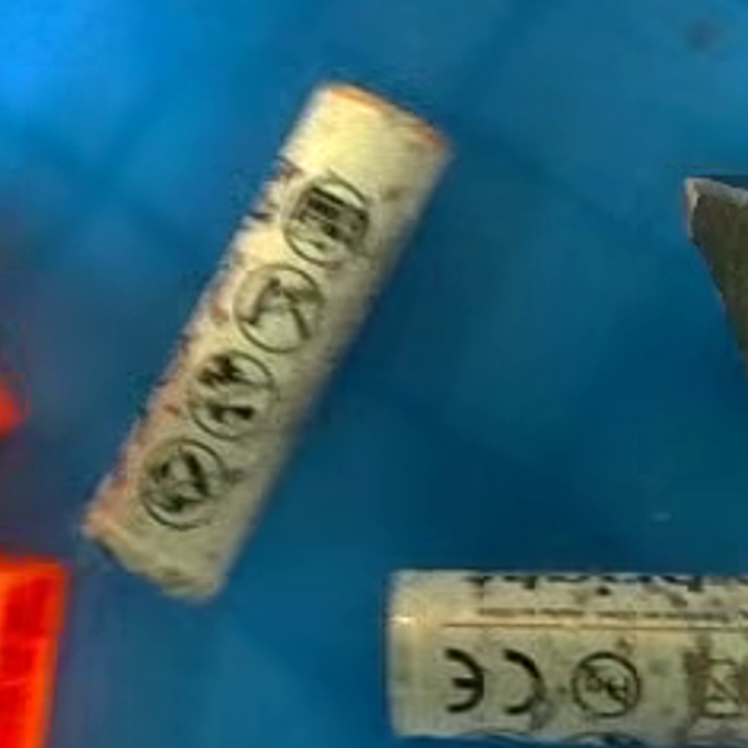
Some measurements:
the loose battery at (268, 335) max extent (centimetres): 5.0
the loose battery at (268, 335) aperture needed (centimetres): 1.4
